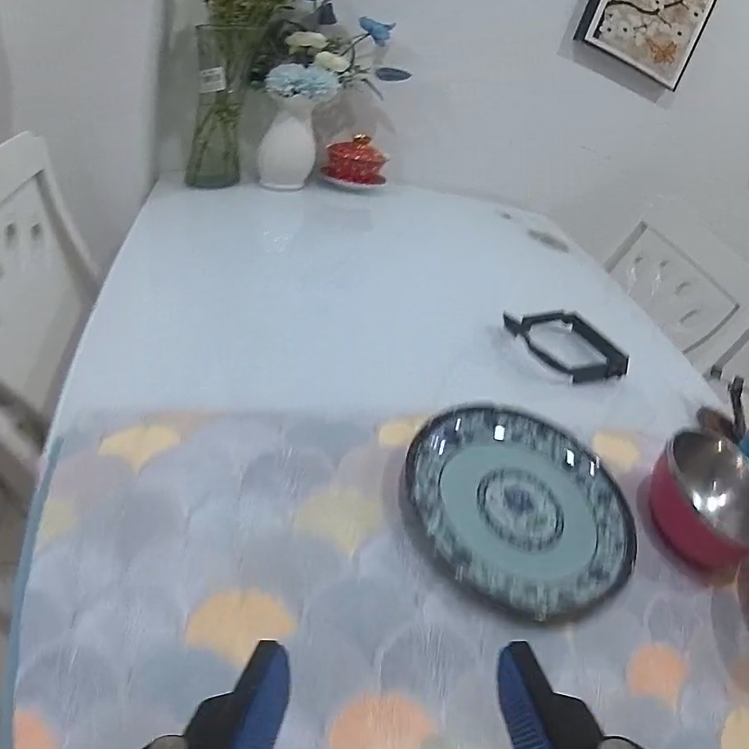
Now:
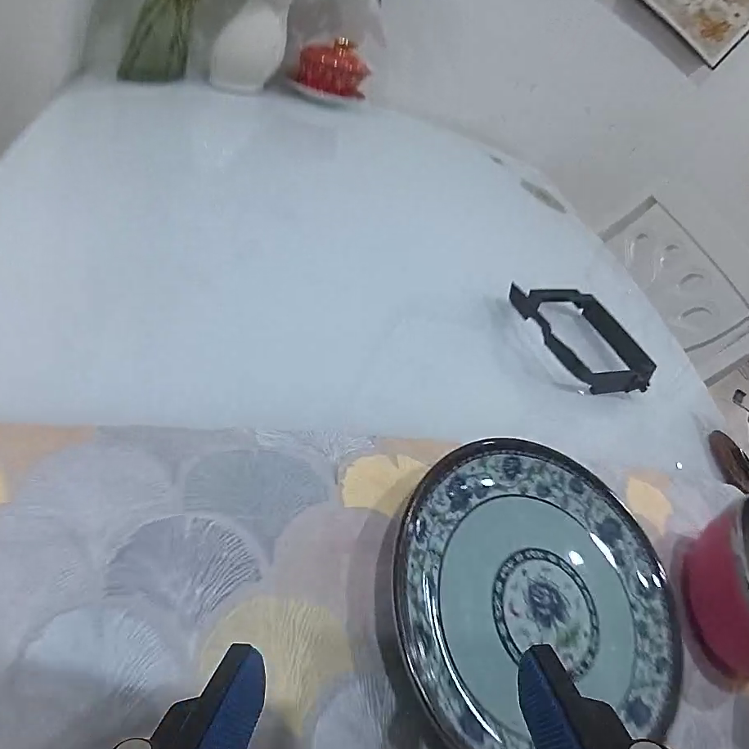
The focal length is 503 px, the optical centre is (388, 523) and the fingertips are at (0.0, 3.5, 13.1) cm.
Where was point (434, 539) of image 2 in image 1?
[433, 464]
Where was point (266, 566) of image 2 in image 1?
[333, 473]
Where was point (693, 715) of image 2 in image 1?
[665, 594]
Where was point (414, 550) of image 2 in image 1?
[419, 469]
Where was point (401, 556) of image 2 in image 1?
[410, 464]
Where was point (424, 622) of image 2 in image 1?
[428, 503]
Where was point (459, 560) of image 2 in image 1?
[452, 476]
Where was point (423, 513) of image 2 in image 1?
[425, 445]
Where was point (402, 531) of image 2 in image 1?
[410, 451]
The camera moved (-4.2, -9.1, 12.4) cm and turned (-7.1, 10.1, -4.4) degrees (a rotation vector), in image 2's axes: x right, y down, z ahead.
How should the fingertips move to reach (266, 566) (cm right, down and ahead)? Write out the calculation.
Match in image 1: (333, 473)
Lens distortion: small
Corrected for the turn = (333, 473) rotated by (7.1, -10.1, 4.4) degrees = (245, 398)
Disparity in y = 398 - 566 = -168 px
Pixels from centre = 398 - 523 = -125 px
Depth = (focal length * move down - pixels from centre * move ahead) / disparity = (503 * (-9.1) - (-125) * 12.4) / (-168) = (-4577.3 - (-1550)) / (-168) = -3027.3 / (-168) = 18.0 cm
Right of the camera = (x - centre x) * depth / focal length = (266 - 388) * 18.0 / 503 = -4.4 cm
Down from the camera = (y - centre y) * depth / focal length = (566 - 523) * 18.0 / 503 = 1.5 cm
Offset = (right, down, depth) - fingertips = (-4.4, 1.5, 18.0) - (0.0, 3.5, 13.1) = (-4.4, -2.0, 4.9) cm
Would the fingertips close on that exact spot? no
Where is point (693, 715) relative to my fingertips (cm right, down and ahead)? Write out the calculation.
Match in image 1: (665, 594)
Lens distortion: too large to triangulate
Estimated depth ~ 24.4 cm
Right of the camera ~ 18.2 cm
Down from the camera ~ 11.4 cm
Offset = (right, down, depth) - fingertips = (18.2, 11.4, 24.4) - (0.0, 3.5, 13.1) = (18.2, 7.9, 11.3) cm
Would the fingertips close on that exact spot? no
